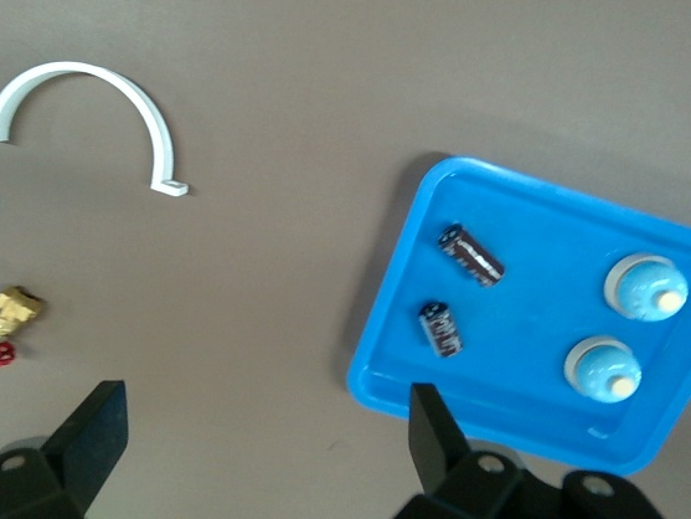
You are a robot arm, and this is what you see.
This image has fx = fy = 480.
Which thirds line would the dark brown cylindrical capacitor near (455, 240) have to cross the centre of the frame to reach: left or right? Format: JSON Answer: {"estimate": "left"}
If the camera swivels sideways, in which direction, left or right, does the dark brown cylindrical capacitor get centred before it is lost? Format: JSON Answer: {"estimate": "right"}
